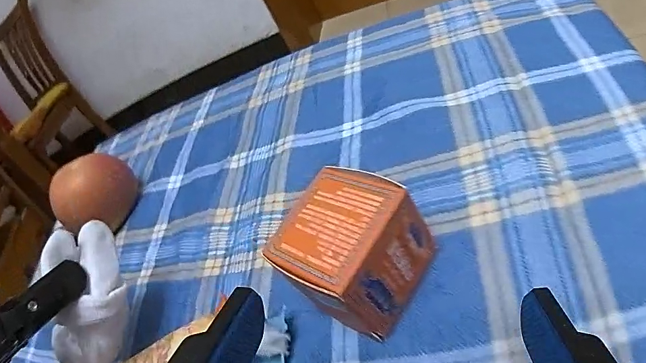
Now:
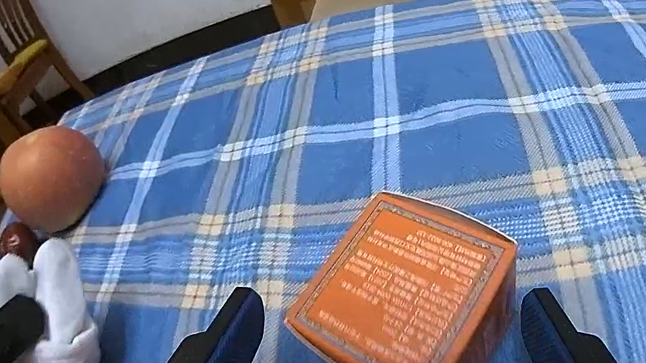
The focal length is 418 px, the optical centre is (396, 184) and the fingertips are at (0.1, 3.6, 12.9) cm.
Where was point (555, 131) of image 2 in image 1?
[478, 115]
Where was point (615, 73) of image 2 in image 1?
[537, 61]
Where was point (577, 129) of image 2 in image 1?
[496, 111]
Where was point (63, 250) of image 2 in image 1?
[101, 227]
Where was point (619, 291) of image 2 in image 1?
[521, 232]
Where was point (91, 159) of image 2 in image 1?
[126, 178]
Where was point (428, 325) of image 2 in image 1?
[344, 243]
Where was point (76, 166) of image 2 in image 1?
[115, 183]
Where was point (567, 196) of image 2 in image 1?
[483, 164]
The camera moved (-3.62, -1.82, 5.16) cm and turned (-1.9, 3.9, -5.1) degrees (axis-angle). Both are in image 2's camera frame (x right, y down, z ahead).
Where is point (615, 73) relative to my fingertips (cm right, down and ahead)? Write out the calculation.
Match in image 1: (537, 61)
Lens distortion: too large to triangulate
Depth ≈ 18.7 cm
Right of the camera ≈ 11.2 cm
Down from the camera ≈ -5.7 cm
From the fingertips = (right, down, depth) − fingertips = (11.2, -5.7, 18.7) − (0.1, 3.6, 12.9) = (11.1, -9.3, 5.8) cm
Between the fingers? no
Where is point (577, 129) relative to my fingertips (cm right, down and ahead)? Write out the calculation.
Match in image 1: (496, 111)
Lens distortion: too large to triangulate
Depth ≈ 17.1 cm
Right of the camera ≈ 8.0 cm
Down from the camera ≈ -2.4 cm
From the fingertips = (right, down, depth) − fingertips = (8.0, -2.4, 17.1) − (0.1, 3.6, 12.9) = (7.9, -6.0, 4.2) cm
Between the fingers? no
